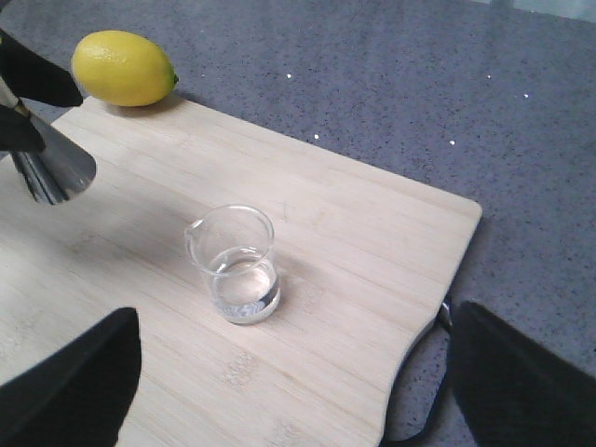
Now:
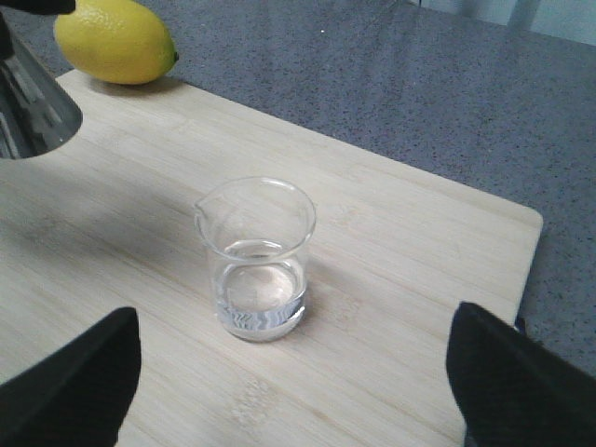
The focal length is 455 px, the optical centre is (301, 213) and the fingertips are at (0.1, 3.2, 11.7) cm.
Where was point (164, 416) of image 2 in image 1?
[178, 379]
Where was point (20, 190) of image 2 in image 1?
[63, 211]
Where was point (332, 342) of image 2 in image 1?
[300, 322]
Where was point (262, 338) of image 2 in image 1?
[247, 321]
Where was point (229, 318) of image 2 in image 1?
[222, 308]
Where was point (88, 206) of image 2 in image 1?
[115, 221]
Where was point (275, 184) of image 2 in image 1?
[243, 209]
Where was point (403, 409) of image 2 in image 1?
[348, 370]
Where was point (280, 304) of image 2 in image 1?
[260, 295]
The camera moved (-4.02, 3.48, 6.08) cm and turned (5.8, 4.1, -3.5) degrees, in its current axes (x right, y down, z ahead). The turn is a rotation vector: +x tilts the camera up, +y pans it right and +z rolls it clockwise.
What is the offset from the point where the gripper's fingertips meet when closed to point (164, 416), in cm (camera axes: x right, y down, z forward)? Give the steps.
Same point in image 1: (178, 379)
Lens distortion: small
With the camera's turn undone = (178, 379) rotated by (-5.8, -4.1, 3.5) degrees = (124, 429)
Disparity in x = 124 − 164 = -40 px
Pixels from centre = 124 − 301 = -177 px
Depth = (focal length × move right − pixels from centre × move ahead) / disparity = (455 × (-4.02) − (-177) × 6.08) / (-40) = (-1829.1 − (-1076.16)) / (-40) = -752.94 / (-40) = 18.8 cm
Right of the camera = (x − centre x) × depth / focal length = (164 − 301) × 18.8 / 455 = -5.7 cm
Down from the camera = (y − centre y) × depth / focal length = (416 − 213) × 18.8 / 455 = 8.4 cm
From the fingertips = (right, down, depth) − fingertips = (-5.7, 8.4, 18.8) − (0.1, 3.2, 11.7) = (-5.8, 5.2, 7.1) cm
If I closed now, would that point be between the fingertips? no
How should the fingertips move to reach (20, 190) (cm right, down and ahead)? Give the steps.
Same point in image 1: (63, 211)
Lens distortion: small
With the camera's turn undone = (63, 211) rotated by (-5.8, -4.1, 3.5) degrees = (18, 242)
Disparity in y = 242 − 190 = 52 px
Pixels from centre = 242 − 213 = 29 px
Depth = (focal length × move down − pixels from centre × move ahead) / disparity = (455 × 3.48 − 29 × 6.08) / 52 = (1583.4 − 176.32) / 52 = 1407.08 / 52 = 27.1 cm
Right of the camera = (x − centre x) × depth / focal length = (20 − 301) × 27.1 / 455 = -16.7 cm
Down from the camera = (y − centre y) × depth / focal length = (190 − 213) × 27.1 / 455 = -1.4 cm
From the fingertips = (right, down, depth) − fingertips = (-16.7, -1.4, 27.1) − (0.1, 3.2, 11.7) = (-16.8, -4.6, 15.4) cm
If I closed now, would that point be between the fingertips? no
